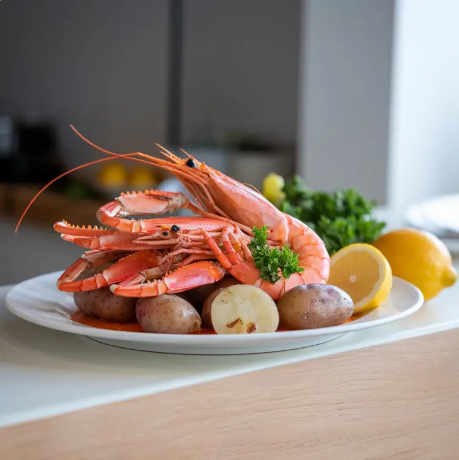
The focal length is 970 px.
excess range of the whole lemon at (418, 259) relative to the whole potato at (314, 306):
15.9 centimeters.
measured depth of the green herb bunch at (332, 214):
93.1 centimeters.
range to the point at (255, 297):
63.8 centimeters.
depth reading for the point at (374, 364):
66.5 centimeters.
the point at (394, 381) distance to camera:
67.7 centimeters.
